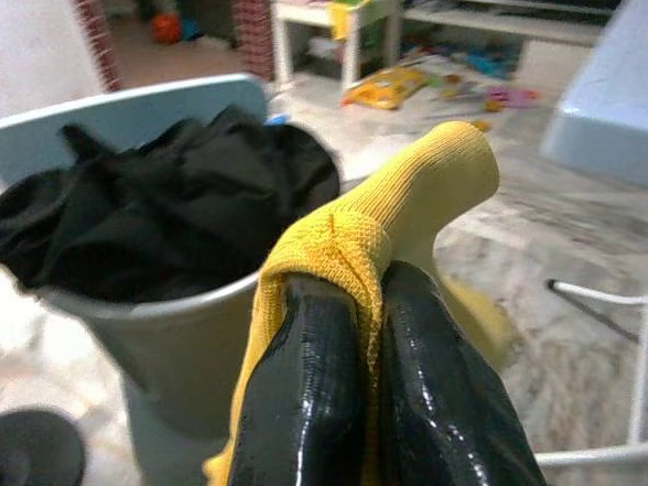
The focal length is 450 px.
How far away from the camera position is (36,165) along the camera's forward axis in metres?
0.540

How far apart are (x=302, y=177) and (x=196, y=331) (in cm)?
19.7

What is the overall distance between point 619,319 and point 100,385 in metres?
1.187

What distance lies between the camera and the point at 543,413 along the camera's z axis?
87.1 cm

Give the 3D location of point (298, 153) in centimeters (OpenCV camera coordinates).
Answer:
(-2.8, -9.7, 48.9)

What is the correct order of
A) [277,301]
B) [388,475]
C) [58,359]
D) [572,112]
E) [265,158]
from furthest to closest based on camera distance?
[58,359] > [265,158] > [572,112] > [277,301] > [388,475]

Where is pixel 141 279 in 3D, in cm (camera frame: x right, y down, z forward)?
(-15.5, 3.1, 38.2)

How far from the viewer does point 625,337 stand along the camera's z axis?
99.6cm

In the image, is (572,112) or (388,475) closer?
(388,475)

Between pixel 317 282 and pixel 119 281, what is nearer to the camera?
pixel 317 282

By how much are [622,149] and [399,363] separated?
13.53 inches

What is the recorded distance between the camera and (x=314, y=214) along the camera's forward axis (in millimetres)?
91

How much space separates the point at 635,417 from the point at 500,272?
0.455 m

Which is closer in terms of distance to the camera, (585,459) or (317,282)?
(317,282)

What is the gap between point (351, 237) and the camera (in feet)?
0.265

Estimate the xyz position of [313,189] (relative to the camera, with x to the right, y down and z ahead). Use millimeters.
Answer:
(-11, -57, 480)

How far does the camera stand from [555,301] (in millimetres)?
1083

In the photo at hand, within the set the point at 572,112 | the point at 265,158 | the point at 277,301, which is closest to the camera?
the point at 277,301

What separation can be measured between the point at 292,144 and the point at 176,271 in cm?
19.0

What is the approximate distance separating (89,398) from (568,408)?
98.2 cm

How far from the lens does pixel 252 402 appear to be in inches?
2.44

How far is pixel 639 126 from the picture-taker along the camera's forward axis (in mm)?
313

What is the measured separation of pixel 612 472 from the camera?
80.6 centimetres
